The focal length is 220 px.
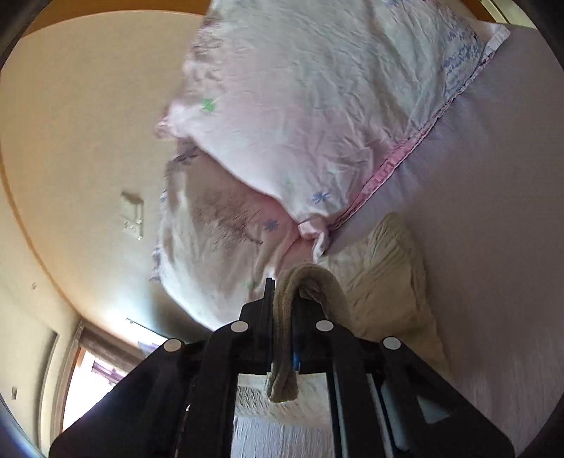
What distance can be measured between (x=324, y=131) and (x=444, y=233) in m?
0.166

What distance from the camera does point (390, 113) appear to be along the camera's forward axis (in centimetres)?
19.8

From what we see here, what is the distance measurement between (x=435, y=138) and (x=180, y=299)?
27.96 inches

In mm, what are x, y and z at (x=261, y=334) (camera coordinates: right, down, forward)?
(-8, 40, 75)

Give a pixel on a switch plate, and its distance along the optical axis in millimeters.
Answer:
(132, 218), 589 millimeters

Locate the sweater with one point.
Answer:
(391, 282)

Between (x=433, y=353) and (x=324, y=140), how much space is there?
0.779 feet

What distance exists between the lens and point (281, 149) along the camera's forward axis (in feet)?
0.833

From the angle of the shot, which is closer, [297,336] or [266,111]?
[297,336]

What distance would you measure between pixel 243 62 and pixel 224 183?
22.1 cm

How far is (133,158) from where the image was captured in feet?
1.486

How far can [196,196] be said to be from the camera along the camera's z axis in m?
0.377

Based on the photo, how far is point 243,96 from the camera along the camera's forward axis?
22.0 centimetres

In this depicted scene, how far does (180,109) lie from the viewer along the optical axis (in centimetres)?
28.4

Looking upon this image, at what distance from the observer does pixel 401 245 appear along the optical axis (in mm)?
183

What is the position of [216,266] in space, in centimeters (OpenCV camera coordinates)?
(-13.4, 7.6, 43.2)

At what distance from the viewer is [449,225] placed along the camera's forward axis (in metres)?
0.158

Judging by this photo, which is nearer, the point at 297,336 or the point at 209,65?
the point at 297,336

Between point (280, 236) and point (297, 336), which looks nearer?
point (297, 336)
